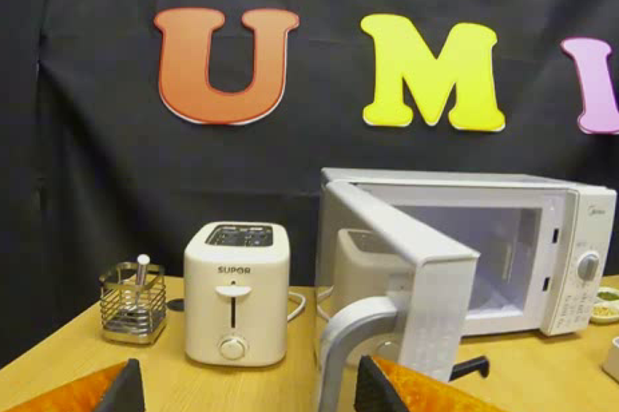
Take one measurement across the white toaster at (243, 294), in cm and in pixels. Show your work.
Actual size ≈ 12.0 cm
Edge pixels: (185, 294), (288, 294)
Apparent size = 288 − 185 = 103 px
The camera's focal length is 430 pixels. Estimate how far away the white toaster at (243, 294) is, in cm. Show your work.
Distance from the camera = focal length × actual size ÷ apparent size = 430 × 12.0 ÷ 103 = 50.1 cm
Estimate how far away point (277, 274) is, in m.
0.475
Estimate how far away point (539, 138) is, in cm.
88.5
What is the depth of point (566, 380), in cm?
38.3
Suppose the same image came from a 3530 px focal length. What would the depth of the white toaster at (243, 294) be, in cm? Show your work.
Distance from the camera = focal length × actual size ÷ apparent size = 3530 × 12.0 ÷ 103 = 411.3 cm
